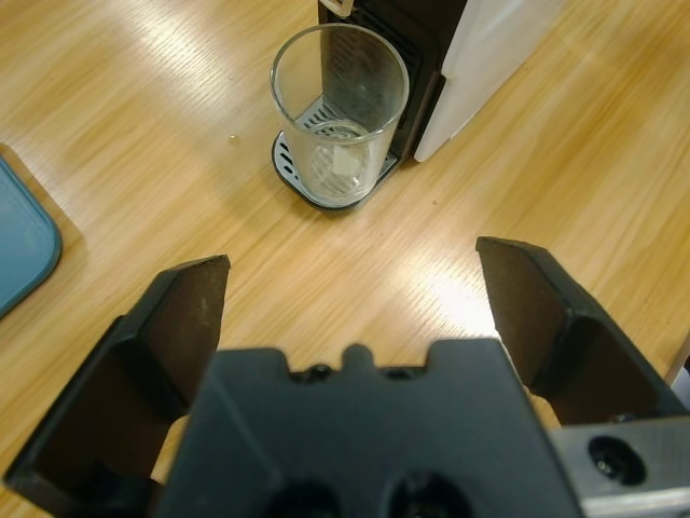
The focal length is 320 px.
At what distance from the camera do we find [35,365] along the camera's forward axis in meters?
0.228

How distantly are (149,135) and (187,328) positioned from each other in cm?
25.5

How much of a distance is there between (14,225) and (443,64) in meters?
0.328

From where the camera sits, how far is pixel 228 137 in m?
0.274

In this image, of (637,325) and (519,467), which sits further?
(637,325)

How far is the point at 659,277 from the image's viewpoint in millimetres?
278

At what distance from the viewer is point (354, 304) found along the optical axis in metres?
0.255

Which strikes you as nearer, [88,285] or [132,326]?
[132,326]

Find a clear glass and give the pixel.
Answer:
(340,114)

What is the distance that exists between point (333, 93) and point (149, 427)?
230 mm

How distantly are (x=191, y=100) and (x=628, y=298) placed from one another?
0.414 metres

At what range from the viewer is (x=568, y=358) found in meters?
0.079

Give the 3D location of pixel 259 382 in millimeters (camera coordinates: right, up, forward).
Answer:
(-15, -17, 53)

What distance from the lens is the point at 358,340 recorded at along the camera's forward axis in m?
0.250

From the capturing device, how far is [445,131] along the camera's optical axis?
253 millimetres

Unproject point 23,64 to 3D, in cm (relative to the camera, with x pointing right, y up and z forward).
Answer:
(-29.8, 19.5, 27.1)

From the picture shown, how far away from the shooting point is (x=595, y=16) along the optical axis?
0.333 metres

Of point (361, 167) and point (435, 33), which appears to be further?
point (361, 167)
